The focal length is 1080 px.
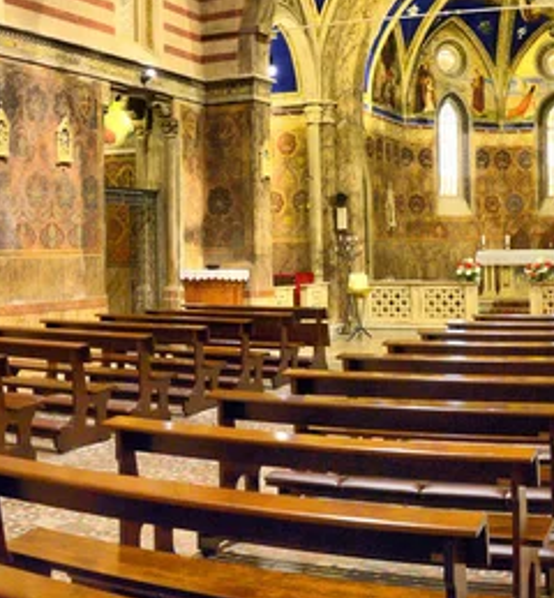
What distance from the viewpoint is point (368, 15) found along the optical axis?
24387 millimetres

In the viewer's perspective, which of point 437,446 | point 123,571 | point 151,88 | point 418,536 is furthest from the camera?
point 151,88

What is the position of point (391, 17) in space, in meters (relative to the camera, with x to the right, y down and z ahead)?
(2.88, -7.10, 27.11)

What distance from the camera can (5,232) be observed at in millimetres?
14385

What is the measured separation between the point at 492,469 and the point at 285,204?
20.1 m

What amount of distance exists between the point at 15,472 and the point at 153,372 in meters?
6.79

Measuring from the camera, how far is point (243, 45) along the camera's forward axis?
19304mm

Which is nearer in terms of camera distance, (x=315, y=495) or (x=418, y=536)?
(x=418, y=536)

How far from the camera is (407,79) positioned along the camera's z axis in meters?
29.3

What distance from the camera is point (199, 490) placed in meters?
4.15

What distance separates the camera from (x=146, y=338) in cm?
991

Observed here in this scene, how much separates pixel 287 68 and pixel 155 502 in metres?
21.2

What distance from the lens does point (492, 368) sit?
826cm

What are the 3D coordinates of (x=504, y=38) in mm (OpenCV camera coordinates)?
(6604, -7582, 31309)

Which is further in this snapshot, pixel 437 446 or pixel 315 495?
pixel 315 495

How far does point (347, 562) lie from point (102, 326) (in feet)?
21.0

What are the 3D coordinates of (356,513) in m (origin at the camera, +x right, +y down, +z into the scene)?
(0.28, 0.74, 3.80)

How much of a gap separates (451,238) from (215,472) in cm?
2332

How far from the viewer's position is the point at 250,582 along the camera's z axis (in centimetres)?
398

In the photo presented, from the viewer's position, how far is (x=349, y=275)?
75.7ft

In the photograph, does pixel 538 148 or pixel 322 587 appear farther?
pixel 538 148

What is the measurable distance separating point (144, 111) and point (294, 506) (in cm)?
1553

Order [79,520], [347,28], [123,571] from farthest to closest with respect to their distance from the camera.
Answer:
[347,28], [79,520], [123,571]
